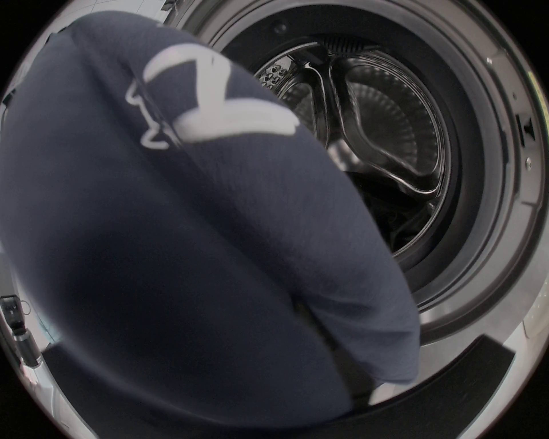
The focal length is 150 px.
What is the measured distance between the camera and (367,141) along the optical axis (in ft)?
0.88

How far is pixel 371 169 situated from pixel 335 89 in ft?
0.67

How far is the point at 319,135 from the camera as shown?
0.32 meters

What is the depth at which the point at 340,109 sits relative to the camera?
0.27 metres

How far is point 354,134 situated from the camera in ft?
0.90

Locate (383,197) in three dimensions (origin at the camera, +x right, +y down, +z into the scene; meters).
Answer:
(0.224, -0.044, 0.262)

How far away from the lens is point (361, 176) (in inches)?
12.34

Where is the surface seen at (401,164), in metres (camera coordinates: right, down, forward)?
(0.277, -0.118, 0.252)

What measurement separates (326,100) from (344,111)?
0.05m

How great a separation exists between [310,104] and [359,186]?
23.7 centimetres

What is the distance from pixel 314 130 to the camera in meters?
0.32

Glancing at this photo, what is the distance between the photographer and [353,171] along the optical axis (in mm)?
319

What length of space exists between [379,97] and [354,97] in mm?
57

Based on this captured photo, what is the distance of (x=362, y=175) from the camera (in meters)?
0.31

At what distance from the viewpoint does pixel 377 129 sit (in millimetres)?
249

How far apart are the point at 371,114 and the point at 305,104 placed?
16.1 cm

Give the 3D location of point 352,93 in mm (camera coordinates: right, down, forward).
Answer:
(174, -281, 245)

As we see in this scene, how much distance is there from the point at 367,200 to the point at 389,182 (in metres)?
0.09
